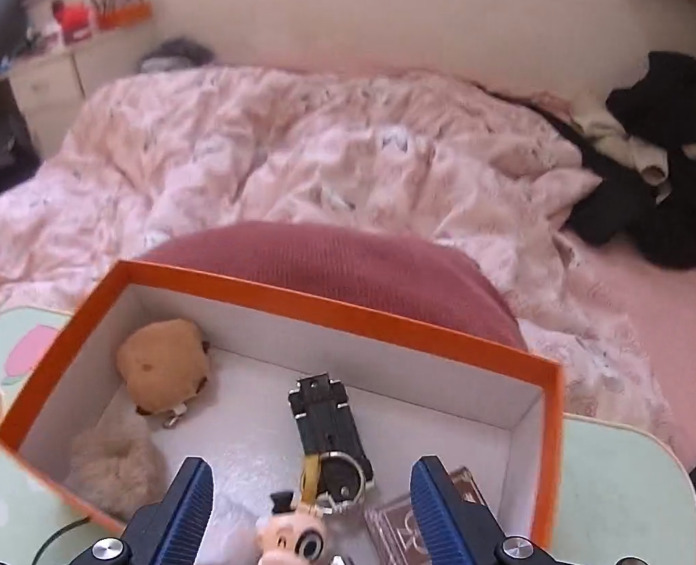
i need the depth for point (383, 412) 22.4 centimeters
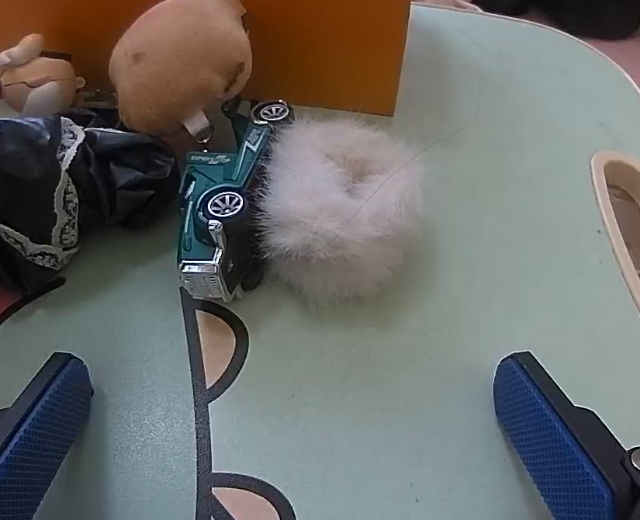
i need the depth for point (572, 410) 8.8 centimeters
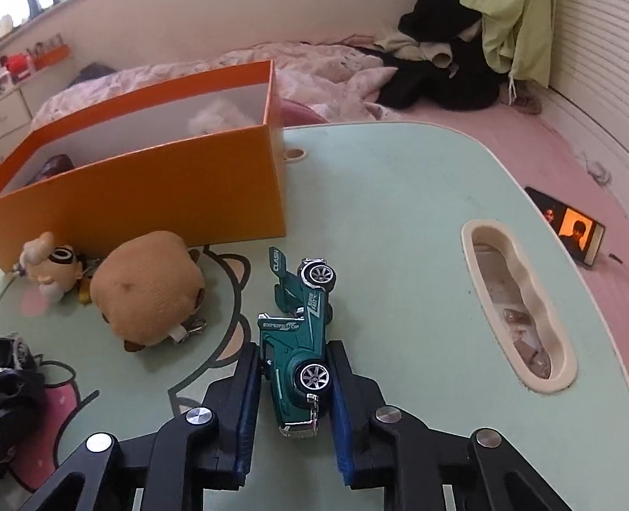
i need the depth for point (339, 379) 9.6 centimeters
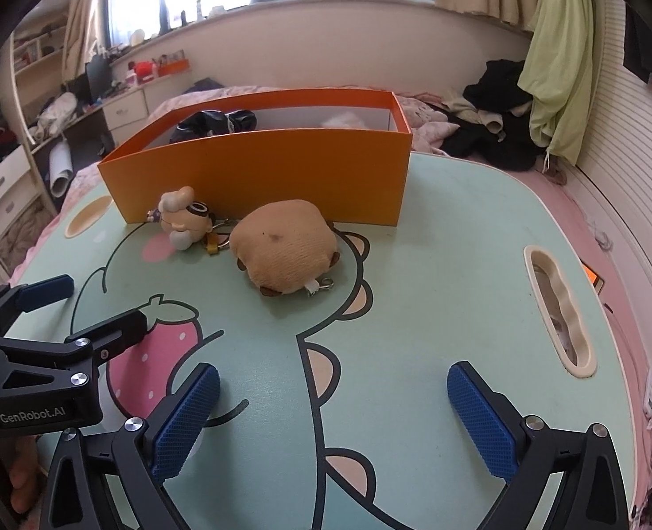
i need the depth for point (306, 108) 23.9 centimeters
